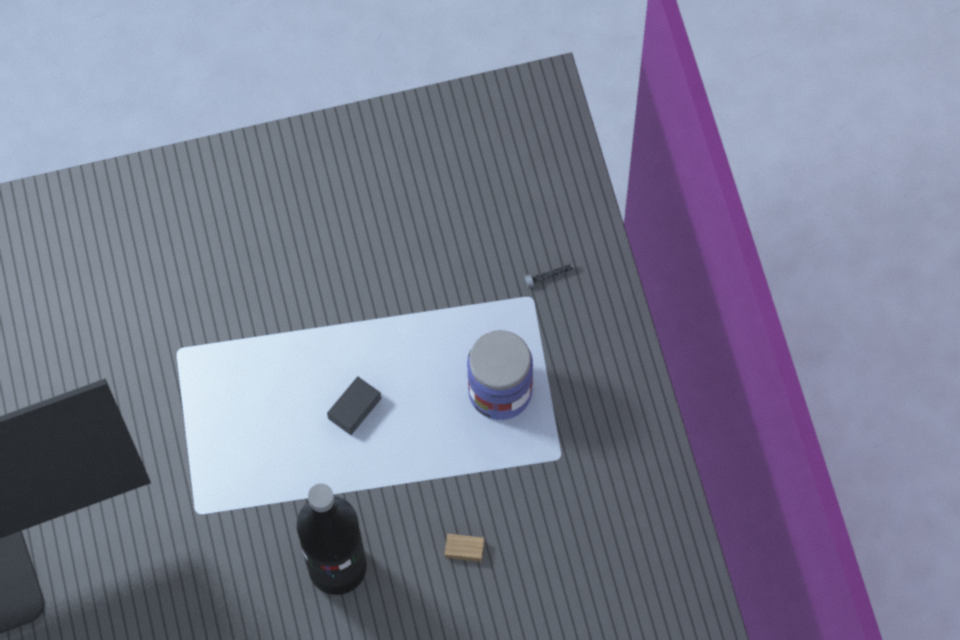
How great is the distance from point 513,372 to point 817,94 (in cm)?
150.1

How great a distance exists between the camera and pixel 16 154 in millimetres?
4378

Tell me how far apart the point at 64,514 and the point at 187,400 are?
26.2cm

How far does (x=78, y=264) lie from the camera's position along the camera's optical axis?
3.299 metres

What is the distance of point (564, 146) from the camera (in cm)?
335.7

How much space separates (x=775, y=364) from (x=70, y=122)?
1788 millimetres

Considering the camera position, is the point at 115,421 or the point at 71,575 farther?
the point at 71,575

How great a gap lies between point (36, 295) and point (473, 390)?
619 millimetres

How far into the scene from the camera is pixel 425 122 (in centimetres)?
337.3

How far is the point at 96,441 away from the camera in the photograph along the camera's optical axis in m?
2.867

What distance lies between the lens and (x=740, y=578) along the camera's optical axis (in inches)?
146.60

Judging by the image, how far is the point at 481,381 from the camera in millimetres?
3099

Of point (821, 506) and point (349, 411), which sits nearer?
point (821, 506)

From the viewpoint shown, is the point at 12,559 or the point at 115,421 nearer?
the point at 115,421

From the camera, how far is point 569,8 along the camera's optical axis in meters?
4.477

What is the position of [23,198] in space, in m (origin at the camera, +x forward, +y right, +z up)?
(3.337, -0.628, 0.167)

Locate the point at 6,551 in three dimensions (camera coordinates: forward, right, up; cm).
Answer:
(313.8, -61.2, -29.9)
